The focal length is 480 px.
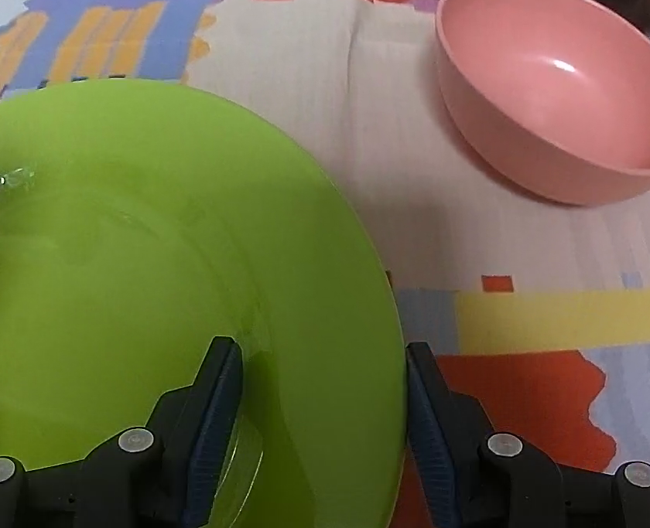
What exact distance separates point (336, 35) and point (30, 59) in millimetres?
186

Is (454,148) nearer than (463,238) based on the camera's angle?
No

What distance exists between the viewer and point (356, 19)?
0.805ft

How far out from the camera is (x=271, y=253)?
132 millimetres

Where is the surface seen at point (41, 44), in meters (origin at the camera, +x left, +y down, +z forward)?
(0.177, -0.133, 0.235)

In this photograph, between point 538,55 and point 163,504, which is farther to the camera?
point 538,55

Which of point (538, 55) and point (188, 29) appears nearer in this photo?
point (538, 55)

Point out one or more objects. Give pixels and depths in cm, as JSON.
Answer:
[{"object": "green plate", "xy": [97, 312], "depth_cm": 13.9}, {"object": "pink bowl", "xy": [561, 103], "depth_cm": 21.0}]

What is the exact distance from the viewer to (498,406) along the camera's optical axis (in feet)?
0.504

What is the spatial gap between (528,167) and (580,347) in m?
0.073

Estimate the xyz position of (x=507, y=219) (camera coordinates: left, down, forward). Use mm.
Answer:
(-77, -18, 190)

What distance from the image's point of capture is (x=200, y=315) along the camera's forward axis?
13.6cm

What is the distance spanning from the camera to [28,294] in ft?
0.460

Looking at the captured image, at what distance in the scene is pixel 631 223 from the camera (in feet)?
0.634

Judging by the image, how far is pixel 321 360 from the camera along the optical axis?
116 mm

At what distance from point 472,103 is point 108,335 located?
0.482 ft

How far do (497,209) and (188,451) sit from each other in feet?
0.527

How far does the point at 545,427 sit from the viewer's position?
0.492 ft
